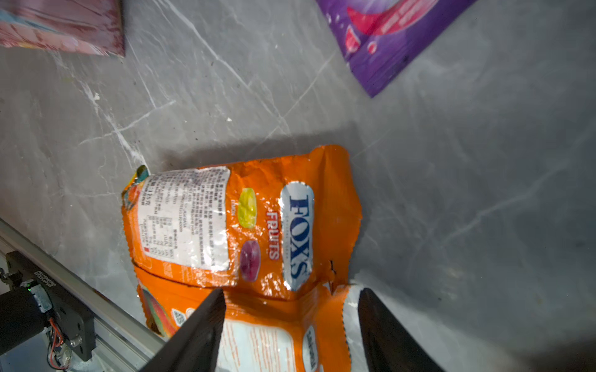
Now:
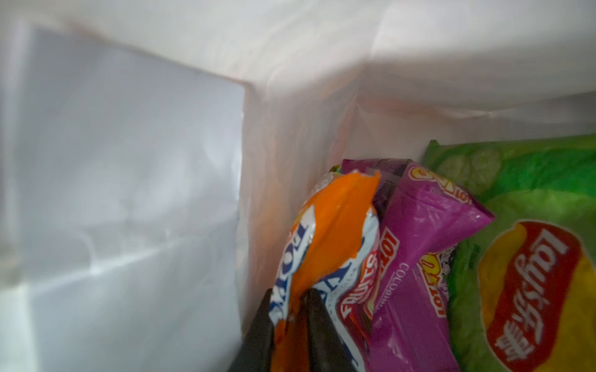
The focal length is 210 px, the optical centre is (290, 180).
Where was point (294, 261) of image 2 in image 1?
moved
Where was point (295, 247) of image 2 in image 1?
moved
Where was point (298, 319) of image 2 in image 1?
moved
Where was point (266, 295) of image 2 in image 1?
on the gripper
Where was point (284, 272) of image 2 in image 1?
moved
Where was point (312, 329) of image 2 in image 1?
on the gripper
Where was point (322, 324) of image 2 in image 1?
on the gripper
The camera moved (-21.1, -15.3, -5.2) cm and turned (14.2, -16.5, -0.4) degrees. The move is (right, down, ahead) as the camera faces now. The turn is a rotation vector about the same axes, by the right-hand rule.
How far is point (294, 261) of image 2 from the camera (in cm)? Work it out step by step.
Match in image 1: it moved, so can't triangulate
Depth by eye: about 7.4 cm
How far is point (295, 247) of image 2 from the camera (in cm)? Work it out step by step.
Match in image 1: it moved, so can't triangulate
Depth by eye: about 7.5 cm
